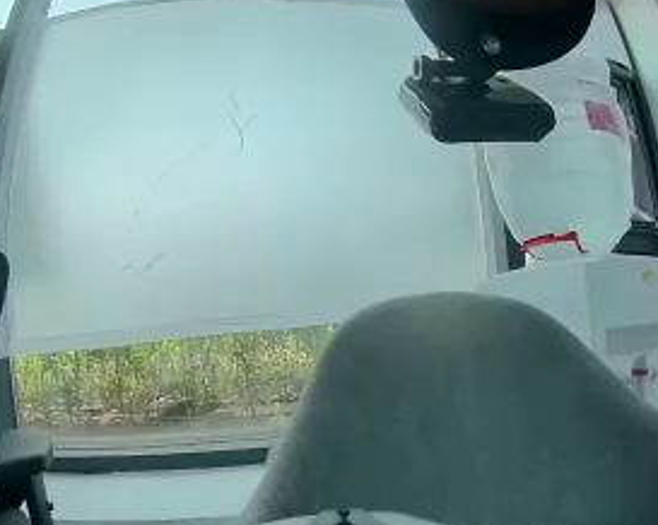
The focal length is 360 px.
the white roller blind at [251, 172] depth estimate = 1112mm.
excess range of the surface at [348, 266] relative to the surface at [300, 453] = 852mm.
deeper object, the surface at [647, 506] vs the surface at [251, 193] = The surface at [251, 193].
